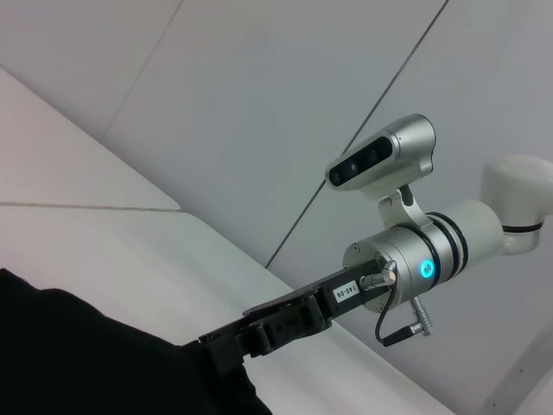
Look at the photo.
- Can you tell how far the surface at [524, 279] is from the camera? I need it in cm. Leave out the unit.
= 79.7
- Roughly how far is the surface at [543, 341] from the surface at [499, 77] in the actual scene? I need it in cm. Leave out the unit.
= 40.1
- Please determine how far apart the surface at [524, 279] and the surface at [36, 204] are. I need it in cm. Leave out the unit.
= 68.0
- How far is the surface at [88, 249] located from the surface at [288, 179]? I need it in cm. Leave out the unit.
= 42.0
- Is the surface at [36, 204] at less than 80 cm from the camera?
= yes
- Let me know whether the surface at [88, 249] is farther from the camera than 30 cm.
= yes
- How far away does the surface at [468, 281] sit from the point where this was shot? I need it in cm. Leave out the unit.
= 81.6
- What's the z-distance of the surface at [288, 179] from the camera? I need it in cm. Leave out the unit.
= 88.3
